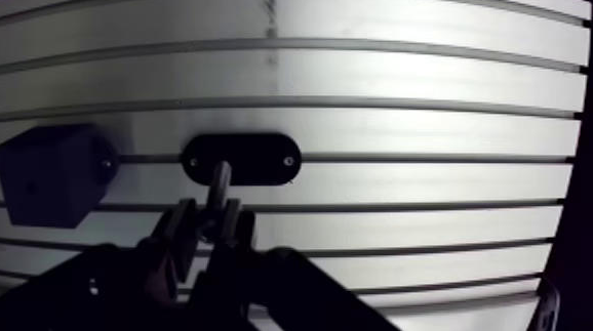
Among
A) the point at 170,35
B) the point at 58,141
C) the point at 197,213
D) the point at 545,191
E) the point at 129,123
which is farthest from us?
the point at 545,191

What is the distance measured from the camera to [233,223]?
155 mm

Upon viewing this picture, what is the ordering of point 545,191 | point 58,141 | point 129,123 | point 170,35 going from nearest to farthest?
1. point 58,141
2. point 170,35
3. point 129,123
4. point 545,191

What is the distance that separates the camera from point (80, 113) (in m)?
0.33

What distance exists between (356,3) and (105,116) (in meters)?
0.24

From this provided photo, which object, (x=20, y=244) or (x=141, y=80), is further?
(x=20, y=244)

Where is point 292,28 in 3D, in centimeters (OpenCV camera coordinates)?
(-0.2, -11.3, 31.0)

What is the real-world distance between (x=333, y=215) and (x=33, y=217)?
276mm

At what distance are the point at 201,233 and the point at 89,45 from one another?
9.39 inches

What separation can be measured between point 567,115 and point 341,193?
26.4 centimetres

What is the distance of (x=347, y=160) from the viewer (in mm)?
354

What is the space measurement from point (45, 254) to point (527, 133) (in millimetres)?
537

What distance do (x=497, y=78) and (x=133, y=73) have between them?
0.33m

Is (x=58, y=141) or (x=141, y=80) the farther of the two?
(x=141, y=80)

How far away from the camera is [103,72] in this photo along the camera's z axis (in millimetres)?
315

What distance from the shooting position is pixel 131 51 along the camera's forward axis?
1.035ft

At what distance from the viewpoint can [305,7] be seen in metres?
0.30

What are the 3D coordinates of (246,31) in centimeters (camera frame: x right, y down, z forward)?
(-4.0, -11.1, 31.0)

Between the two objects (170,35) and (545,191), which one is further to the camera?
(545,191)

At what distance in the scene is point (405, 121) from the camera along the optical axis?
0.34 m

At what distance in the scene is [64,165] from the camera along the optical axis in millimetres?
274

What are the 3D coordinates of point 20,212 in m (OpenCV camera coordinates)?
(-0.242, 0.040, 0.281)

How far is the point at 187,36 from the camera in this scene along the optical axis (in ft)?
1.01
